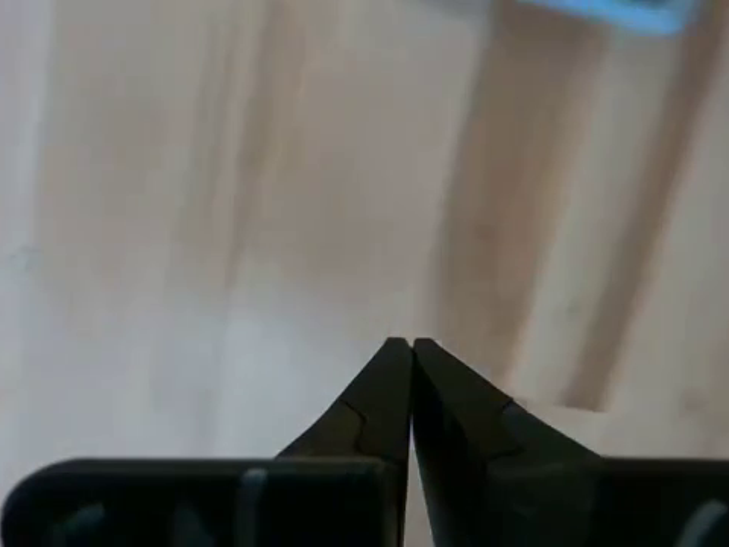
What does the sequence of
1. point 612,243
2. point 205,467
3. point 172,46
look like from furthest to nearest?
point 612,243 > point 172,46 > point 205,467

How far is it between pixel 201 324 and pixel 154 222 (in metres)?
0.038

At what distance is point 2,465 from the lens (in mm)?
176

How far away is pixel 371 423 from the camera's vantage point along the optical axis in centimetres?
6.6

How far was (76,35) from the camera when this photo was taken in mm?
152

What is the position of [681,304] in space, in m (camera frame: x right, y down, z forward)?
(0.122, 0.012, 0.186)

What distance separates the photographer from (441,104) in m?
0.165

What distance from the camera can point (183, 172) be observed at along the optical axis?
162mm

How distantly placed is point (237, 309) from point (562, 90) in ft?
0.443

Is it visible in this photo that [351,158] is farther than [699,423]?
No

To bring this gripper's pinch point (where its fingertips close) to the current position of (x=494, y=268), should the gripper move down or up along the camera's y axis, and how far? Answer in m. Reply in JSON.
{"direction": "up", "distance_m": 0.022}

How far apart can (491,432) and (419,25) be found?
0.457 feet

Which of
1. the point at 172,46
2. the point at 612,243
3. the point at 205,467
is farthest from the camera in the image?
the point at 612,243

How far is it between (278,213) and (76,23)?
0.083 m

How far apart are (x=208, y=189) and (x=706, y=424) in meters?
0.215

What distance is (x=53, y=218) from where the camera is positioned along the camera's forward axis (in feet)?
0.530

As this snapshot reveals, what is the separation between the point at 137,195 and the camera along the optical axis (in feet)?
0.533

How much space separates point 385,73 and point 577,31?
0.067 meters

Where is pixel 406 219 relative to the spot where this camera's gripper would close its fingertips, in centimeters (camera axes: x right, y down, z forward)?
(0.3, -3.9, 6.2)

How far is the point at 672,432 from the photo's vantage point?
0.197m

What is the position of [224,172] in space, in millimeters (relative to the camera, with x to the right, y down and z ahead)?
(-46, -33, 163)

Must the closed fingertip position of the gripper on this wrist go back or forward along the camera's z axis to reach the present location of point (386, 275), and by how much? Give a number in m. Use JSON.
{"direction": "forward", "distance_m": 0.065}

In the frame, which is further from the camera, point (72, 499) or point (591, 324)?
point (591, 324)

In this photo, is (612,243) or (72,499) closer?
(72,499)

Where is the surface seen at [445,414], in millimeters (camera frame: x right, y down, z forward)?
(12, 21, 74)

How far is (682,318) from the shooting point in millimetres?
187

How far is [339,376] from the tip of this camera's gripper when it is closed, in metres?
0.076
